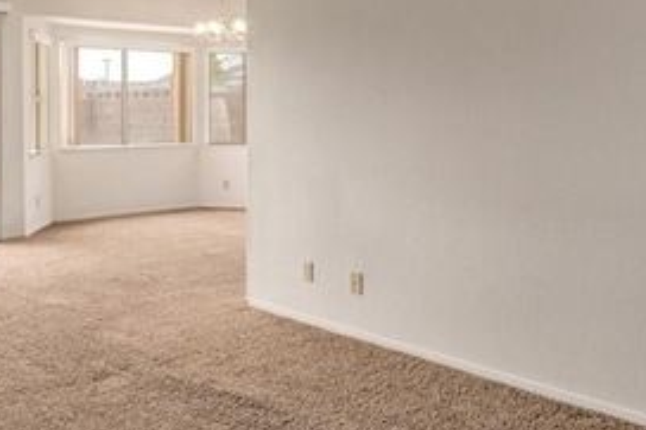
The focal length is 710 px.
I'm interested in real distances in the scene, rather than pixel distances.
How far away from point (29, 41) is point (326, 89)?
13.4 feet

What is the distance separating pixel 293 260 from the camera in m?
4.19

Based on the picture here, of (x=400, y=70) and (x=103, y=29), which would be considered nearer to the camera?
(x=400, y=70)

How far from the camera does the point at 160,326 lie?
13.1 feet

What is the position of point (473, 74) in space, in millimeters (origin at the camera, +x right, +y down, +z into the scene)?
(662, -647, 3314)

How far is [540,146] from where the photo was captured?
10.4ft

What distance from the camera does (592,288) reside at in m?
3.14

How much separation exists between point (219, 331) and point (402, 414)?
1.27 metres

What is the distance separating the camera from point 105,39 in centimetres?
757

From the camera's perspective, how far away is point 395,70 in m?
3.57

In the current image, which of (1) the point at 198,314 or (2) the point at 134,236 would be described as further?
(2) the point at 134,236

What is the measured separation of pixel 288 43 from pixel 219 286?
5.94 ft

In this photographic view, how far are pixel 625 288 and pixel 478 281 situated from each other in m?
0.62

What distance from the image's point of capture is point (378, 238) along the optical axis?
3.79m

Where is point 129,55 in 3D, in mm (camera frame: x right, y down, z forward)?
(-2281, -1870, 7938)

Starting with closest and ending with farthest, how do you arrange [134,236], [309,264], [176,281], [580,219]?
1. [580,219]
2. [309,264]
3. [176,281]
4. [134,236]

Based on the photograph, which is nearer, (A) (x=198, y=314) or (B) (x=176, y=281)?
(A) (x=198, y=314)

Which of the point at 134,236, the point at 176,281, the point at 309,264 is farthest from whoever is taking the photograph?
the point at 134,236

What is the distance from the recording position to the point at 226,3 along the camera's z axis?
8.60 metres

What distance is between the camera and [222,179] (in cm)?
870

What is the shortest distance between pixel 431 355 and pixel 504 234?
0.73m

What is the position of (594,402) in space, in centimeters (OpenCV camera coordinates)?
(104, 72, 319)

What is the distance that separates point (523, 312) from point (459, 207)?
0.52 meters
